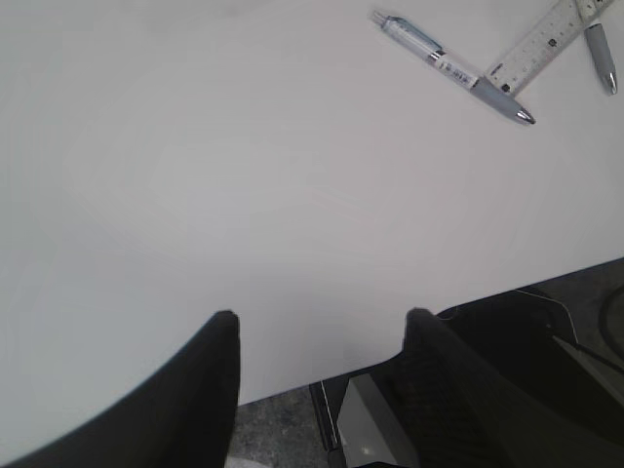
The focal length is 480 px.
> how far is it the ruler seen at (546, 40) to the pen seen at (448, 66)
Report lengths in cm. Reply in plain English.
The Euclidean distance from the ruler seen at (546, 40) to the pen seen at (448, 66) measures 8.2cm.
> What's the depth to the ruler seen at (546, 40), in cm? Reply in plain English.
From where the picture was taken, the ruler seen at (546, 40) is about 37.6cm away.
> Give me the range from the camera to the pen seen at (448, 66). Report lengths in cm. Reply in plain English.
The range from the camera to the pen seen at (448, 66) is 36.6cm.
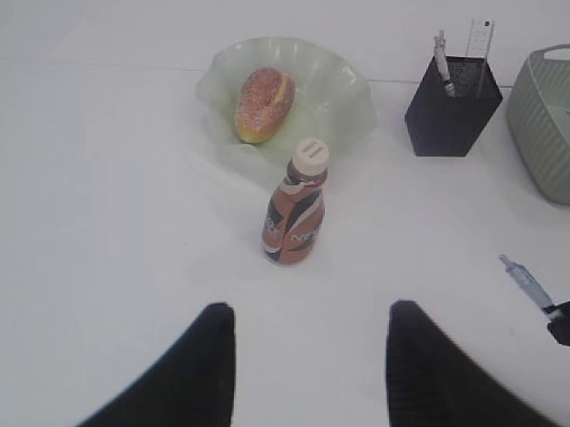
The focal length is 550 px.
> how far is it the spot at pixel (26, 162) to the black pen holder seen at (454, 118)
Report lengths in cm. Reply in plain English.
The Euclidean distance from the spot at pixel (26, 162) to the black pen holder seen at (454, 118) measures 49.5cm.
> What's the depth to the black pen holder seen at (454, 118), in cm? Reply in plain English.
From where the picture was taken, the black pen holder seen at (454, 118) is about 65.6cm away.
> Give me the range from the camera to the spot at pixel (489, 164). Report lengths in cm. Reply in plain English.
The range from the camera to the spot at pixel (489, 164) is 72.3cm.
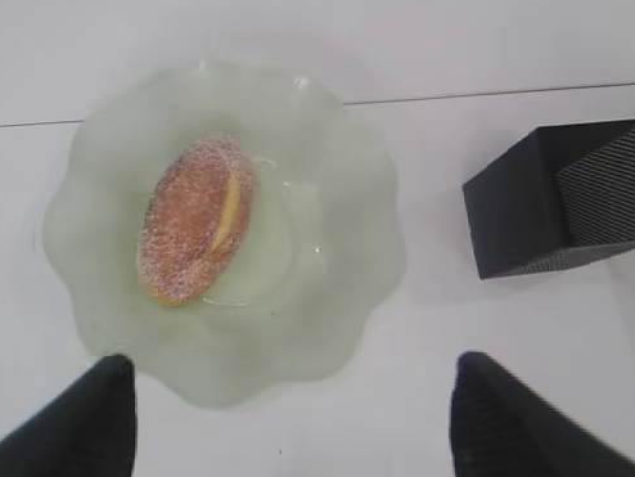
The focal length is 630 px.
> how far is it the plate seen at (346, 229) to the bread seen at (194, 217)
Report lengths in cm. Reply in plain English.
The Euclidean distance from the plate seen at (346, 229) to the bread seen at (194, 217) measures 10.6cm.
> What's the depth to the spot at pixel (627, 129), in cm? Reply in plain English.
From where the picture was taken, the spot at pixel (627, 129) is about 38.2cm away.
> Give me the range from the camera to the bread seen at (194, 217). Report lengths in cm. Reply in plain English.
The range from the camera to the bread seen at (194, 217) is 37.7cm.
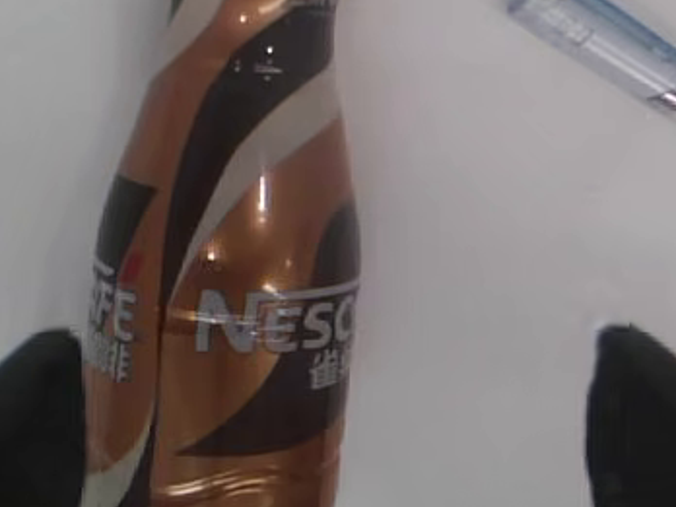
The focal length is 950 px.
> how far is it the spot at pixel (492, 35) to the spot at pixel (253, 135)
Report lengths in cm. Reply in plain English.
The Euclidean distance from the spot at pixel (492, 35) to the spot at pixel (253, 135) measures 8.0cm.
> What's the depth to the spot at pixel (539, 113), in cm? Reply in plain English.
From where the picture was taken, the spot at pixel (539, 113) is about 24.1cm away.
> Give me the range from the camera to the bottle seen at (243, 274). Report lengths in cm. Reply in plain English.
The range from the camera to the bottle seen at (243, 274) is 18.5cm.
